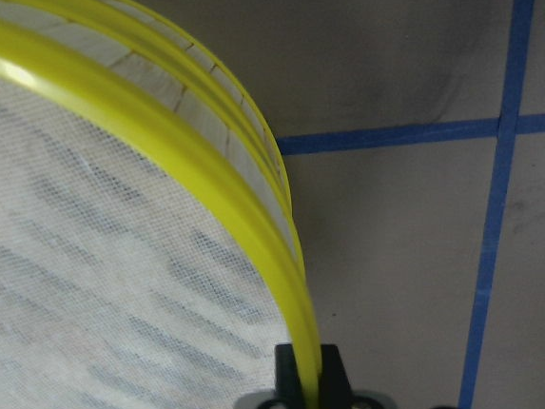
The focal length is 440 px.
Relative to the camera, the spot at pixel <355, 317> sits at a depth of 27 centimeters.
Of the spot at pixel <422, 340> and the spot at pixel <525, 179>, the shallower in depth is the spot at pixel <525, 179>.
The range from the camera to the spot at pixel <267, 187> is 14 centimeters.
The spot at pixel <445, 253> appears at a camera distance of 25 centimeters.
Measured from the camera, the spot at pixel <0, 185> is 18 centimeters away.
distance from the spot at pixel <422, 340> to the spot at pixel <267, 187> is roughly 19 centimeters
Measured in 3D, the distance from the spot at pixel <445, 253> to the spot at pixel <0, 185> is 23 centimeters.
As the crow flies, the spot at pixel <255, 322> to the spot at pixel <355, 317> is 10 centimeters.
